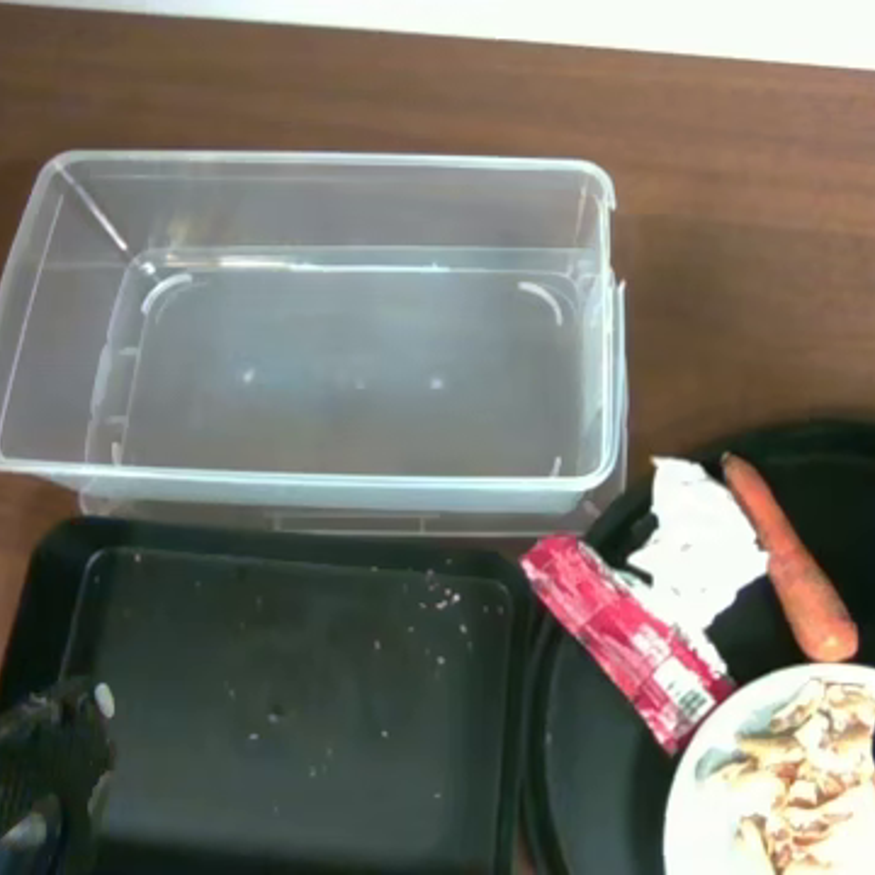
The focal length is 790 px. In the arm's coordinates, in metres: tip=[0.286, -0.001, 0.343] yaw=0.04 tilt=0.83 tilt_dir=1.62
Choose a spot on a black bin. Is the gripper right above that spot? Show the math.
Black bin: pixel (305, 706)
Going straight down, the gripper lands at: (502, 739)
Offset right in the picture ≈ -0.109 m
Offset up in the picture ≈ 0.016 m
Picture right, in the arm's axes = (cos(yaw), sin(yaw)) = (cos(0.04), sin(0.04)) = (0.999, 0.040)
Picture up, in the arm's axes = (-sin(yaw), cos(yaw)) = (-0.040, 0.999)
Move = offset right × picture right + offset up × picture up = -0.109 × (0.999, 0.040) + 0.016 × (-0.040, 0.999) = (-0.110, 0.012) m
Goal = tip + move = (0.286, -0.001) + (-0.110, 0.012) = (0.176, 0.011) m
Distance to move = √((-0.110)² + 0.012²) = 0.111 m
Lined up (within 0.02 m)? 0.111 ≥ 0.02, so no
